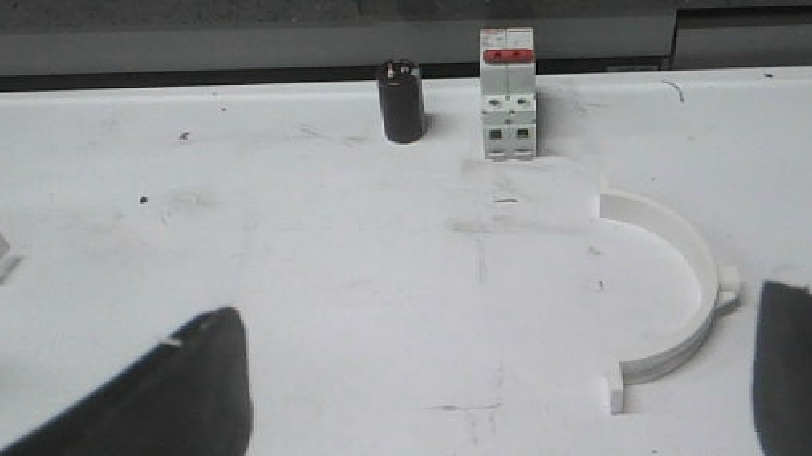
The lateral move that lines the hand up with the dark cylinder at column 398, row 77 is 6.6 cm to the left.
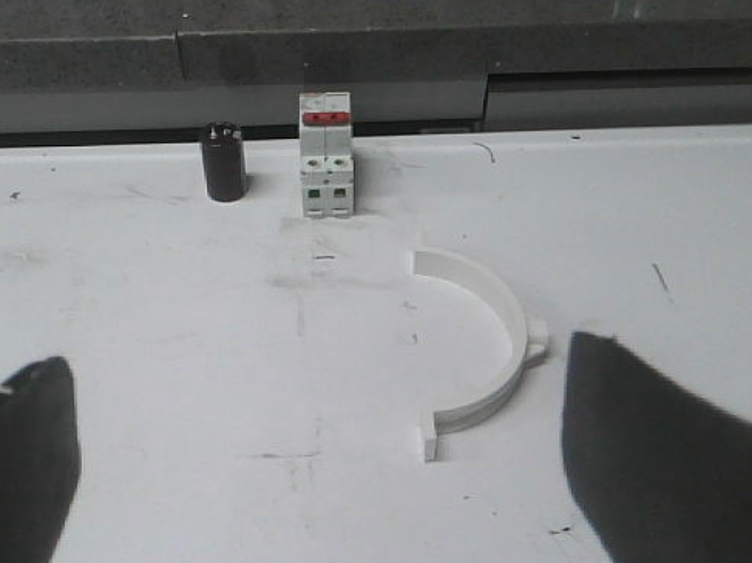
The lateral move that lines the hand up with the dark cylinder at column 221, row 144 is 6.7 cm to the left.
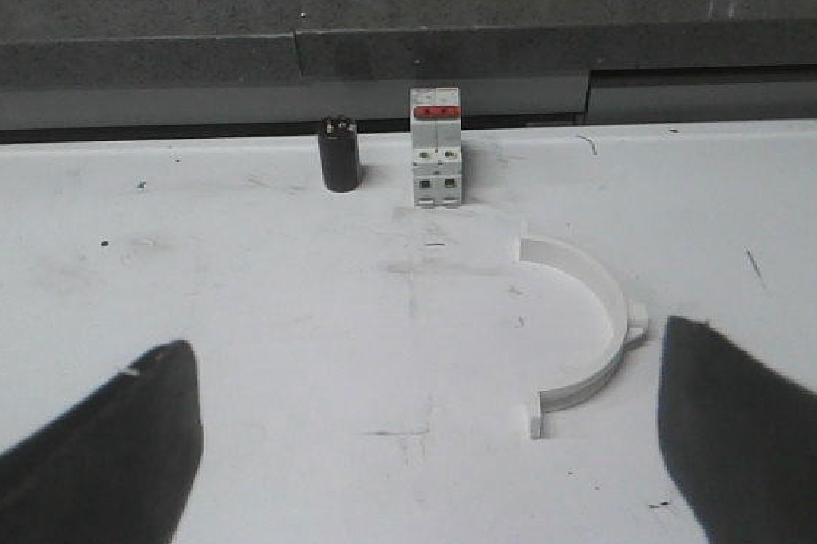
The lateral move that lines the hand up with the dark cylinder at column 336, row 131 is 6.7 cm to the left.
